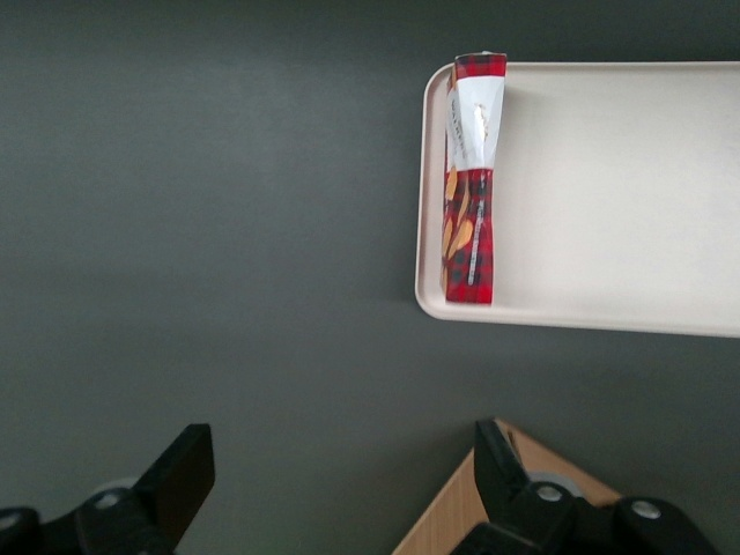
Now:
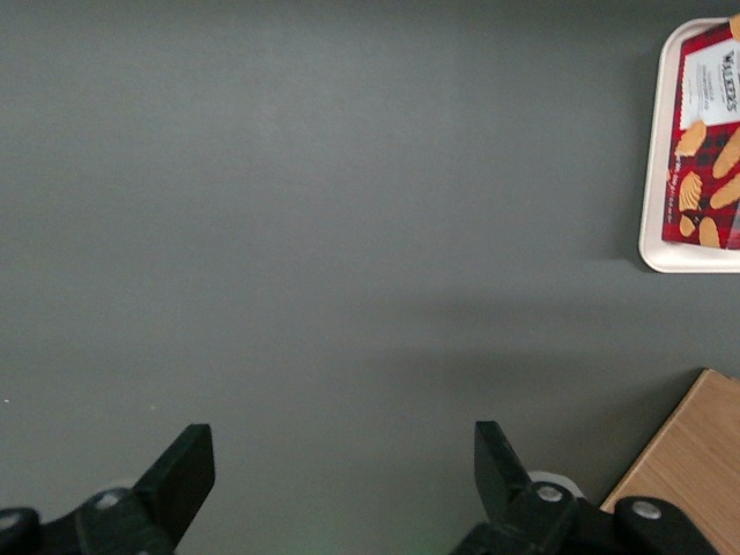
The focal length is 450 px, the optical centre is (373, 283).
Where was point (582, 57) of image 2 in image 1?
[351, 94]
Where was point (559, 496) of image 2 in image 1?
on the gripper
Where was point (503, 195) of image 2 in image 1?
[281, 230]
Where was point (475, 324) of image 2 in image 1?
[262, 356]
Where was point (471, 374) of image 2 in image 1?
[260, 405]
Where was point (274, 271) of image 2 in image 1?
[74, 291]
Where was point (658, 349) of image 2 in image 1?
[445, 397]
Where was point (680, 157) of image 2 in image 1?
[447, 201]
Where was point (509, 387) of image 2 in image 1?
[298, 423]
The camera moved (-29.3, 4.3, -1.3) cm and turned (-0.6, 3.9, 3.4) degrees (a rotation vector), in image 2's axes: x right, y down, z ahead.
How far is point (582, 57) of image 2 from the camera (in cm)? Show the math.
In image 1: (351, 94)
Lens distortion: small
Without the rotation = (351, 94) rotated by (0.6, -3.9, -3.4) degrees = (309, 90)
Parallax in x = 309 − 582 = -273 px
Pixels from centre = 309 − 373 = -64 px
Depth = (focal length × move right − pixels from centre × move ahead) ÷ parallax = (450 × (-29.3) − (-64) × (-1.3)) ÷ (-273) = (-13185 − 83.2) ÷ (-273) = -13268.2 ÷ (-273) = 48.6 cm
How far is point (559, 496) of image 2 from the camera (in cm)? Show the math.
In image 1: it moves with the camera, so can't triangulate
Depth ≈ 10.1 cm
